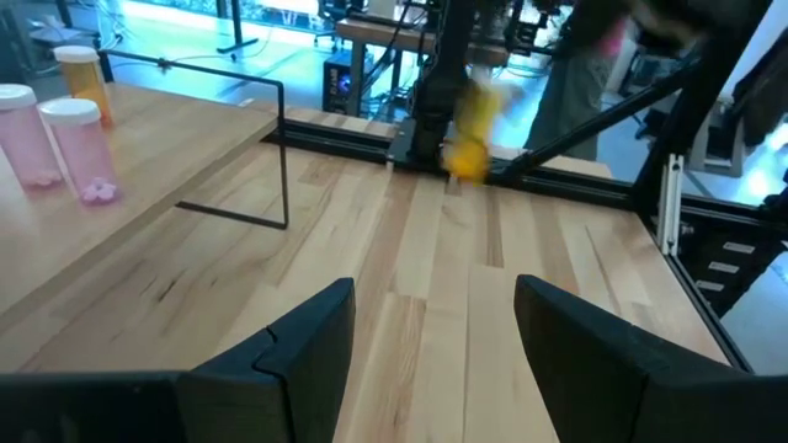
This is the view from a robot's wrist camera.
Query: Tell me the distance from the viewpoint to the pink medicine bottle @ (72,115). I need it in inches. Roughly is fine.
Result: About 9 inches from the camera.
